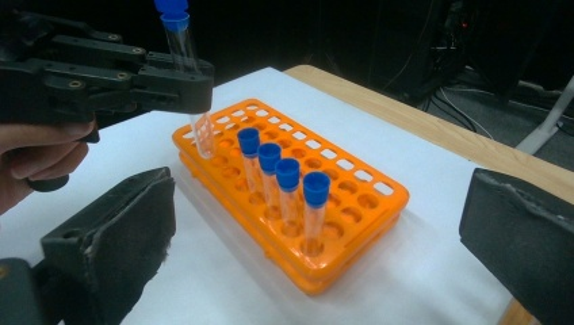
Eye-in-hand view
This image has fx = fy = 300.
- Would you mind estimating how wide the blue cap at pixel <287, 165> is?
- 1.4 cm.
